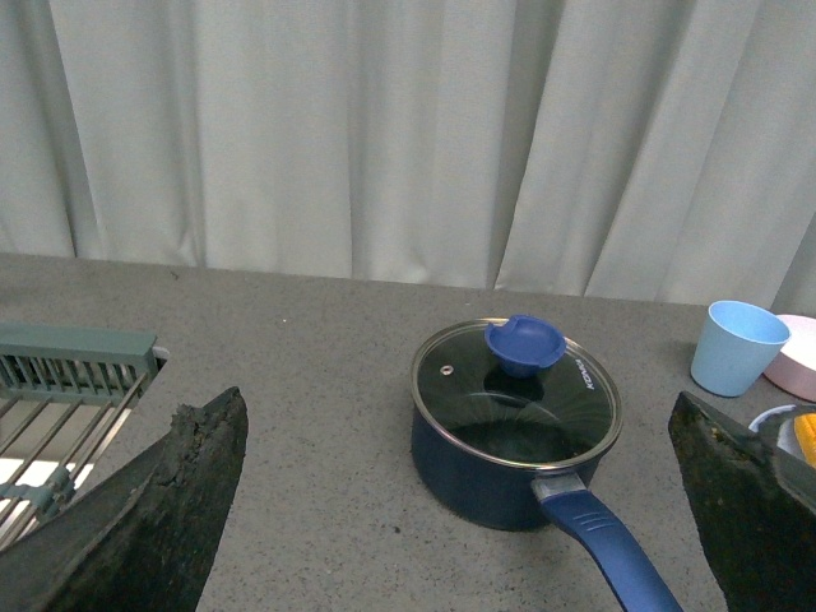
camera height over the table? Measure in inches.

about 14.0 inches

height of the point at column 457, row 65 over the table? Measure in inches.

about 11.3 inches

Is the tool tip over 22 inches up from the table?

no

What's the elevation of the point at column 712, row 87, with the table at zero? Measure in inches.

about 11.2 inches

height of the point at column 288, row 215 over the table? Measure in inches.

about 3.7 inches

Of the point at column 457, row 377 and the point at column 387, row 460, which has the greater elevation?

the point at column 457, row 377

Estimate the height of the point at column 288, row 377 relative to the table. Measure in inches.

about 0.0 inches

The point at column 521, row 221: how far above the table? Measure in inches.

about 4.5 inches

